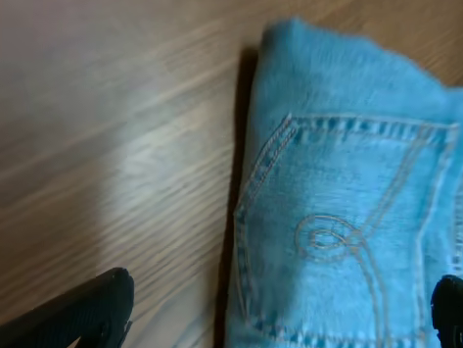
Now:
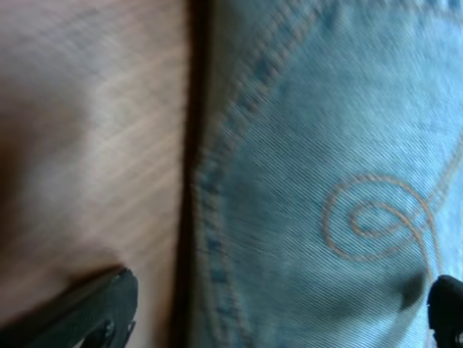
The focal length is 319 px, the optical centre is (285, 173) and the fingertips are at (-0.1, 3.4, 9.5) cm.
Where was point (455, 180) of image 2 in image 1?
[388, 221]
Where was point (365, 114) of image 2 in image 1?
[315, 183]
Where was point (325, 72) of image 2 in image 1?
[295, 162]
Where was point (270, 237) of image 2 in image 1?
[269, 245]
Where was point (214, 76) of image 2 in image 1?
[245, 162]
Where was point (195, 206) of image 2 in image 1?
[233, 230]
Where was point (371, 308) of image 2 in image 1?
[326, 291]
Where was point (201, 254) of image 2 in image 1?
[234, 256]
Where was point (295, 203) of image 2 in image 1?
[281, 227]
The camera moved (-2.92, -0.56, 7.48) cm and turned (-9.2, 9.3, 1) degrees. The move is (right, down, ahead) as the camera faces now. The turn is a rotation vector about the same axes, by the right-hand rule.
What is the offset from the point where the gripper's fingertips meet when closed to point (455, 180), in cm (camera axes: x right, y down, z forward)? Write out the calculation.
In image 1: (388, 221)
Lens distortion: small
With the camera's turn undone = (388, 221) rotated by (9.2, -9.3, -1) degrees = (333, 167)
Shift in x = 333 - 455 = -122 px
Pixels from centre = 333 - 285 = 48 px
Depth = (focal length * move right - pixels from centre * move ahead) / shift = (319 * (-2.92) - 48 * 7.48) / (-122) = (-931.48 - 359.04) / (-122) = -1290.52 / (-122) = 10.6 cm
Right of the camera = (x - centre x) * depth / focal length = (455 - 285) * 10.6 / 319 = 5.6 cm
Down from the camera = (y - centre y) * depth / focal length = (180 - 173) * 10.6 / 319 = 0.2 cm
Offset = (right, down, depth) - fingertips = (5.6, 0.2, 10.6) - (-0.1, 3.4, 9.5) = (5.7, -3.2, 1.1) cm
Would closing now pinch that exact spot? no
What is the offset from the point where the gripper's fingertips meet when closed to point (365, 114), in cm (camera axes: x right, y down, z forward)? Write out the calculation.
In image 1: (315, 183)
Lens distortion: small
With the camera's turn undone = (315, 183) rotated by (9.2, -9.3, -1) degrees = (263, 131)
Shift in x = 263 - 365 = -102 px
Pixels from centre = 263 - 285 = -22 px
Depth = (focal length * move right - pixels from centre * move ahead) / shift = (319 * (-2.92) - (-22) * 7.48) / (-102) = (-931.48 - (-164.56)) / (-102) = -766.92 / (-102) = 7.5 cm
Right of the camera = (x - centre x) * depth / focal length = (365 - 285) * 7.5 / 319 = 1.9 cm
Down from the camera = (y - centre y) * depth / focal length = (114 - 173) * 7.5 / 319 = -1.4 cm
Offset = (right, down, depth) - fingertips = (1.9, -1.4, 7.5) - (-0.1, 3.4, 9.5) = (2.0, -4.8, -2.0) cm
Would closing now pinch that exact spot? no
